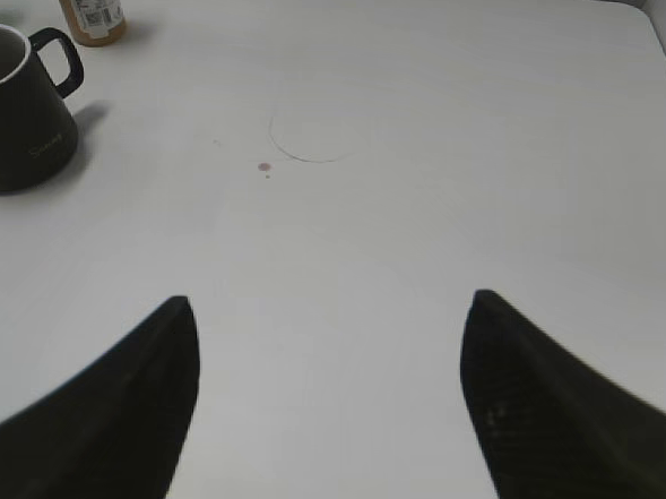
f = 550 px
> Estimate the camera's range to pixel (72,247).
The depth is 0.38 metres.
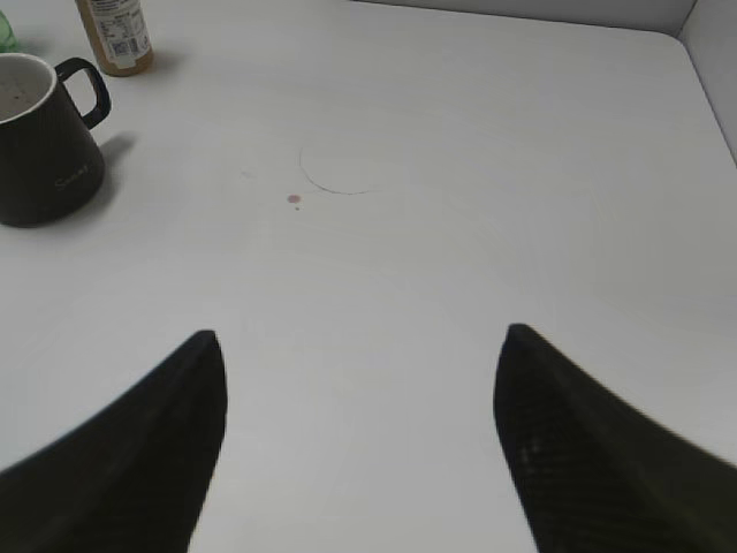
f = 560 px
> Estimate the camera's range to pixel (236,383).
The depth is 0.34 metres.
